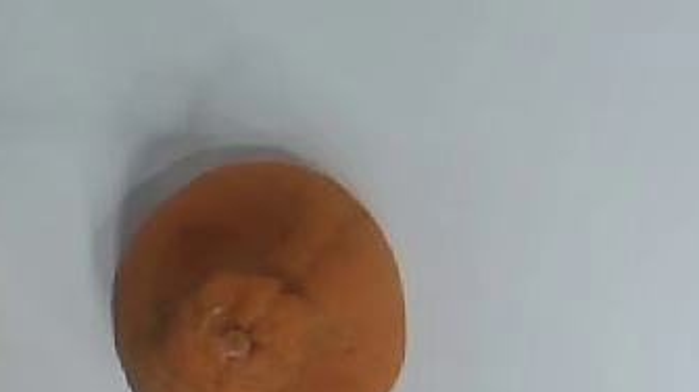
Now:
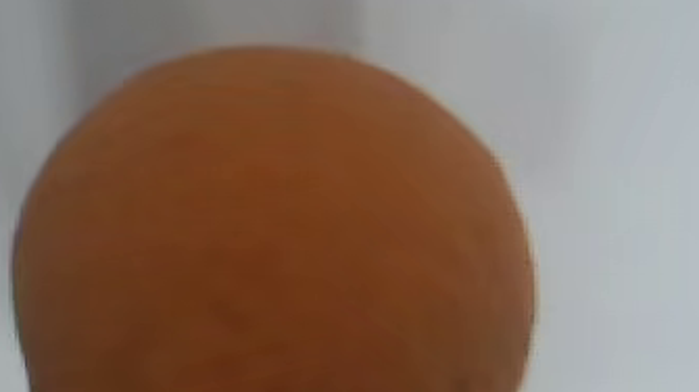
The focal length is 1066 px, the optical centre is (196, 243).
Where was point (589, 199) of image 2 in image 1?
[474, 226]
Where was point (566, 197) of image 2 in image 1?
[462, 225]
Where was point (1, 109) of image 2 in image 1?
[149, 181]
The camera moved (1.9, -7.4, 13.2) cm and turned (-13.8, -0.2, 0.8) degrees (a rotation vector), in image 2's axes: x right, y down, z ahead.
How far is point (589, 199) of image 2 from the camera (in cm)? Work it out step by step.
In image 1: (474, 226)
Lens distortion: small
Without the rotation = (474, 226) rotated by (13.8, 0.2, -0.8) degrees = (485, -41)
Parallax in y = -41 − 199 = -240 px
Pixels from centre = -41 − 243 = -284 px
Depth = (focal length × move down − pixels from centre × move ahead) / parallax = (1066 × (-7.4) − (-284) × 13.2) / (-240) = (-7888.4 − (-3748.8)) / (-240) = -4139.6 / (-240) = 17.2 cm
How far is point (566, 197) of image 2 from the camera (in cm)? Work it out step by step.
In image 1: (462, 225)
Lens distortion: small
Without the rotation = (462, 225) rotated by (13.8, 0.2, -0.8) degrees = (473, -42)
Parallax in y = -42 − 197 = -239 px
Pixels from centre = -42 − 243 = -285 px
Depth = (focal length × move down − pixels from centre × move ahead) / parallax = (1066 × (-7.4) − (-285) × 13.2) / (-239) = (-7888.4 − (-3762)) / (-239) = -4126.4 / (-239) = 17.3 cm
